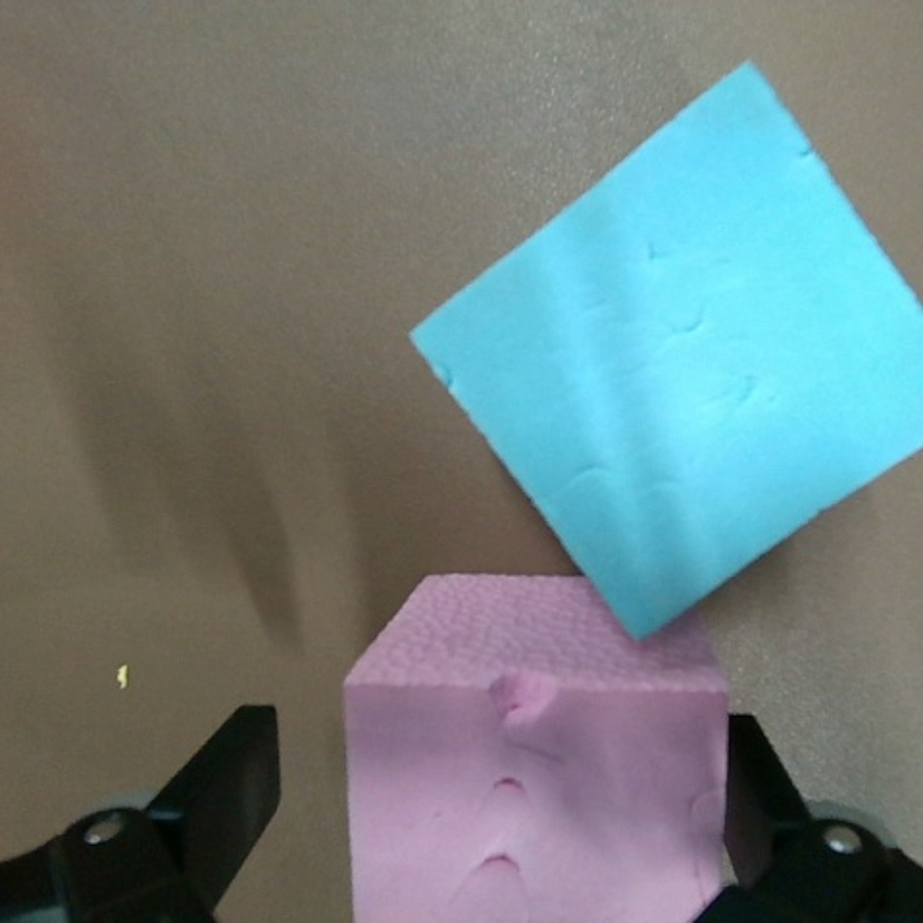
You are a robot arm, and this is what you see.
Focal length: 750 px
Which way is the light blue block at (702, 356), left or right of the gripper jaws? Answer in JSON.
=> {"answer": "right"}
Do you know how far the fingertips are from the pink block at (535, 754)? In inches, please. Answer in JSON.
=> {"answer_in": 2}
